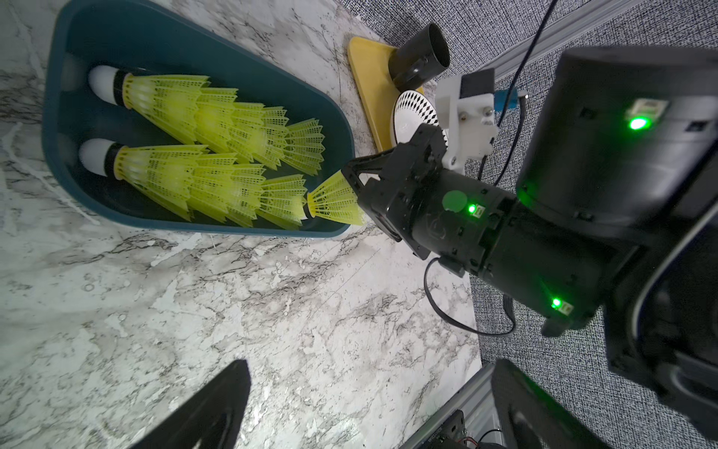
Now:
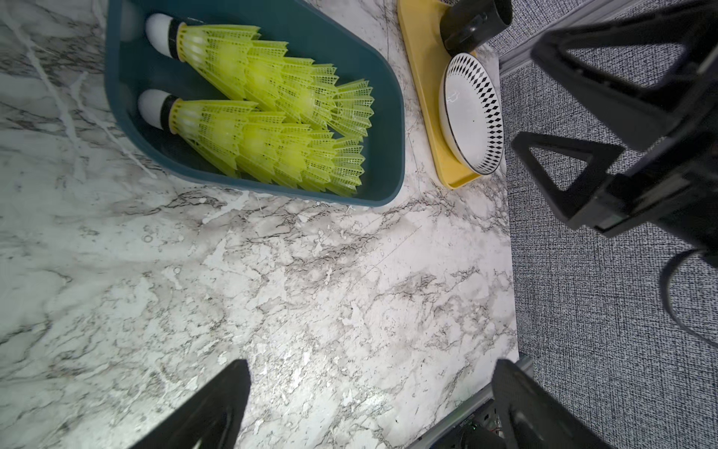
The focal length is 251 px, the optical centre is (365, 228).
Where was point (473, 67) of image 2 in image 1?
[420, 102]
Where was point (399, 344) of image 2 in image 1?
[363, 366]
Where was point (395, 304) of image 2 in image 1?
[357, 327]
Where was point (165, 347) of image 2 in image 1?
[108, 400]
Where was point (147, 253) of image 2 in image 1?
[87, 302]
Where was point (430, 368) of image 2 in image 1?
[396, 386]
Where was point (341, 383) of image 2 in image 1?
[304, 414]
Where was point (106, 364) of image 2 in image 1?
[37, 427]
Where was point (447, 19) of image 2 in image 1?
[395, 60]
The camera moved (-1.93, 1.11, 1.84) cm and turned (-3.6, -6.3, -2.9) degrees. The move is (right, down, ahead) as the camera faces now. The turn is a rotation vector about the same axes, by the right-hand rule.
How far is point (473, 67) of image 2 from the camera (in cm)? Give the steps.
In image 1: (420, 102)
Lens distortion: small, but non-square pixels can throw off triangulation
Depth by eye ≈ 46.8 cm
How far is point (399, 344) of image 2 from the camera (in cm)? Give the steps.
In image 1: (363, 366)
Lens distortion: small, but non-square pixels can throw off triangulation
Depth by eye ≈ 35.4 cm
